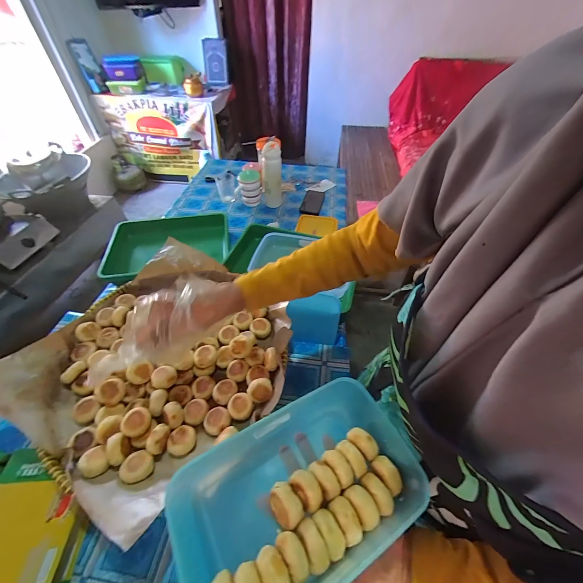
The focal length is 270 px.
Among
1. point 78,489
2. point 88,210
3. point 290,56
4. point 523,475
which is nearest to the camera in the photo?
point 523,475

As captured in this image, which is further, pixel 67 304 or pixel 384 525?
pixel 67 304

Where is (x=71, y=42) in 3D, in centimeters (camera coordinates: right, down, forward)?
(-142.3, -161.3, 176.8)

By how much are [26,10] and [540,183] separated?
2672mm

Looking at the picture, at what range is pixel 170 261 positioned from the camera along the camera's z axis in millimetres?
627

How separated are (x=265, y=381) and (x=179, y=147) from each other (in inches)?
92.84

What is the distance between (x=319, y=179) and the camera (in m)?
1.175

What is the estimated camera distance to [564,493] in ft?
0.495

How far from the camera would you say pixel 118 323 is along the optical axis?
1.800ft

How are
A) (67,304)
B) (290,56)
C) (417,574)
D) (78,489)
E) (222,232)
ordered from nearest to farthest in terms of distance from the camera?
(417,574), (78,489), (222,232), (67,304), (290,56)

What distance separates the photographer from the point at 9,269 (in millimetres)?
1110

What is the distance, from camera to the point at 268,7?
6.622 feet

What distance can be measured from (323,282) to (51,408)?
0.484m

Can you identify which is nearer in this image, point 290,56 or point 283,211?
point 283,211

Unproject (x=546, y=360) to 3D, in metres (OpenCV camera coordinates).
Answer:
(0.131, 0.035, 0.140)

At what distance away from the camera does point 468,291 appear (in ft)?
0.578

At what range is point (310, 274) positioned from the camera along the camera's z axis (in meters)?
0.386

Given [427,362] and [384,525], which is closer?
[427,362]

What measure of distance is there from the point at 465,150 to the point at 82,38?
2692mm

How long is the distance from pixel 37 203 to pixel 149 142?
1.300 metres

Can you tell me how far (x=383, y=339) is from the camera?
1478mm

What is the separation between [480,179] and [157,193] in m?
2.412

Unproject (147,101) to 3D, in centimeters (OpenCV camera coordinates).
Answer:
(-106.6, -140.6, 202.4)
